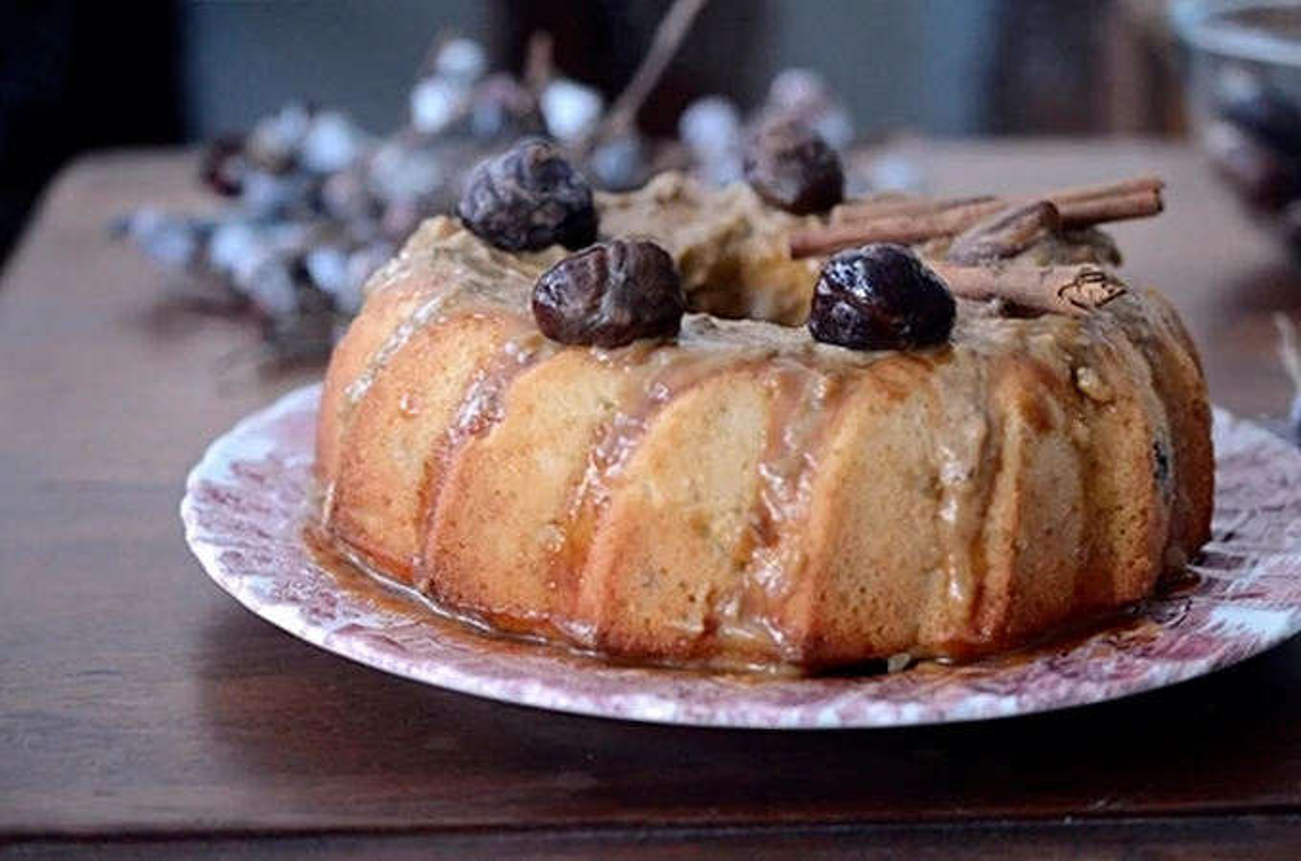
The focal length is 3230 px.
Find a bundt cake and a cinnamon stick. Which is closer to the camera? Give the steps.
Bundt cake: at (768, 418), depth ≈ 72.7 cm
Cinnamon stick: at (963, 220), depth ≈ 82.3 cm
Compare the depths: 72.7 < 82.3
Answer: bundt cake
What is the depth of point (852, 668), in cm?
73.5
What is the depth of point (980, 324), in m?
0.757
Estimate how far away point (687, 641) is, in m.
0.733
